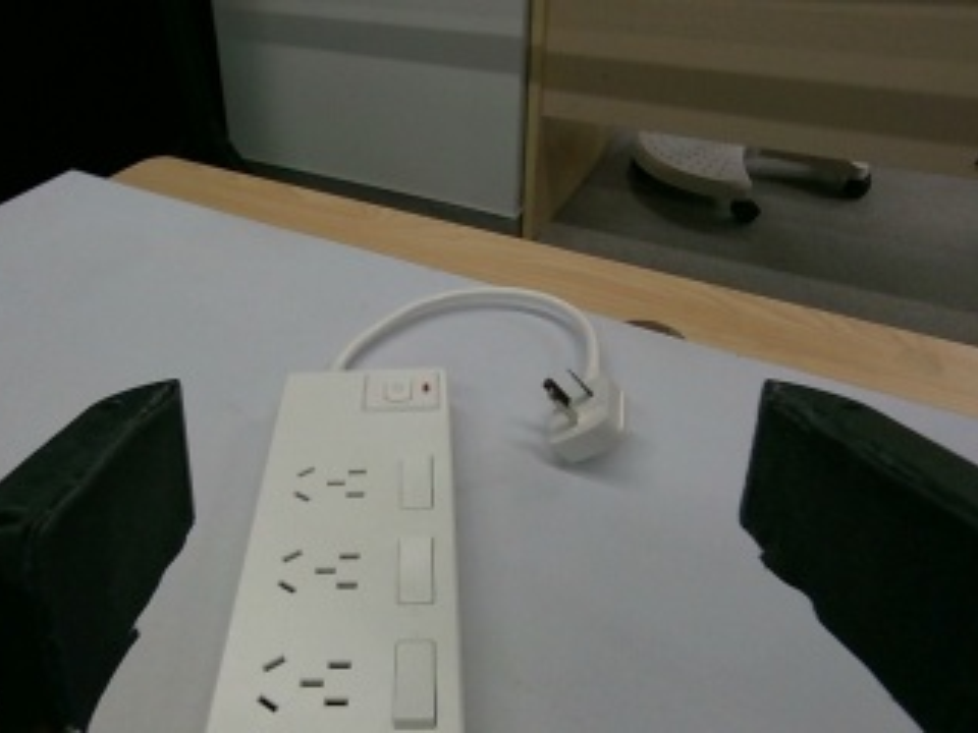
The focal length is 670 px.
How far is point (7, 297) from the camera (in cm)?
47.4
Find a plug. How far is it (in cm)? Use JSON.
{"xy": [588, 413], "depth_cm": 31.0}
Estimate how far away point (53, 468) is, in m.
0.07
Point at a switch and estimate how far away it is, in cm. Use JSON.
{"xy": [417, 667], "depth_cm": 22.7}
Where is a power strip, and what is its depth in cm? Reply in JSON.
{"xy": [340, 658], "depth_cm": 23.2}
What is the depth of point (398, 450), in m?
0.30
